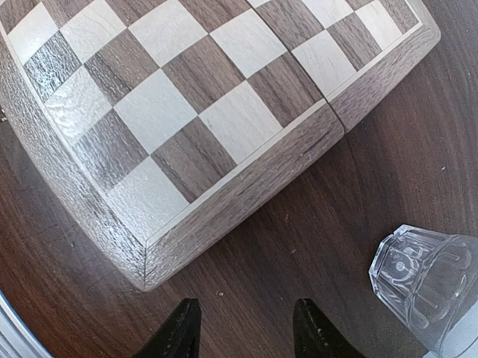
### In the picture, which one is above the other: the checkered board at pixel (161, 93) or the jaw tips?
The checkered board at pixel (161, 93)

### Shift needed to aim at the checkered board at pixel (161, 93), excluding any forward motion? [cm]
Left 4.0 cm, up 7.8 cm

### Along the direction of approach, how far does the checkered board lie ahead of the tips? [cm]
5.5 cm

